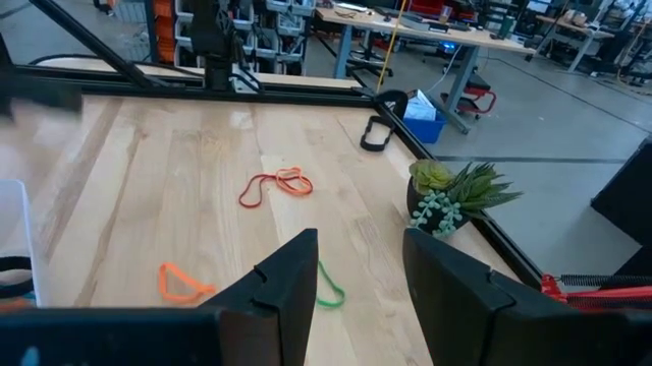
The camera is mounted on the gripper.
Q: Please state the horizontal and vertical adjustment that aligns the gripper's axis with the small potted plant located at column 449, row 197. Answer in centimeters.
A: 14.4 cm right, then 10.7 cm down.
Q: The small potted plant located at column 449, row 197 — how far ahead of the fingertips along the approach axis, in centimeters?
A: 29.2 cm.
